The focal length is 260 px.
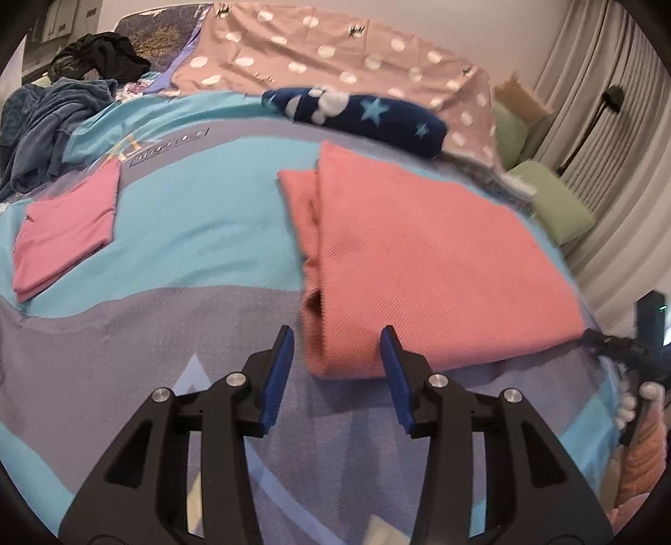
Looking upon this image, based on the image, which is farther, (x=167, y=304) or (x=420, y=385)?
(x=167, y=304)

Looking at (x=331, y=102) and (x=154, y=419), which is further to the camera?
(x=331, y=102)

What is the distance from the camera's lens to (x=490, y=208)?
0.348m

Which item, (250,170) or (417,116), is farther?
(417,116)

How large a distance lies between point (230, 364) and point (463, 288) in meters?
0.172

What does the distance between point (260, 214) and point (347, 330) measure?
0.438 feet

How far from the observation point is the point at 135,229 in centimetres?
21.2

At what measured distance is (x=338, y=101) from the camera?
1.366 ft

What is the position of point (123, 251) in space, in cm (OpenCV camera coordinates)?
(-20.6, -1.5, 18.7)

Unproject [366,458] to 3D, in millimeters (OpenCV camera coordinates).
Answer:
(16, 99, 106)

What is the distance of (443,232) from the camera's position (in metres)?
0.237

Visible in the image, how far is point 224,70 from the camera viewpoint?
657mm

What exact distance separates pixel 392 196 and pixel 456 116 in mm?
1060

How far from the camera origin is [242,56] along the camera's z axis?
2.265ft

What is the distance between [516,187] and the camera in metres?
0.459

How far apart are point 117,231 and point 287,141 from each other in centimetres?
25.7

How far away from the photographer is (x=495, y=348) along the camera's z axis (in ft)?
0.509

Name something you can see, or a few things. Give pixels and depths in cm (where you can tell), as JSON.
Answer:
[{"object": "polka-dot pillow", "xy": [336, 63], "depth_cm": 79.7}, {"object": "coral-pink knit garment", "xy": [424, 268], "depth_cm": 18.6}, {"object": "smaller folded pink cloth", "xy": [63, 227]}, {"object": "navy star blanket", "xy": [361, 118], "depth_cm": 41.8}]
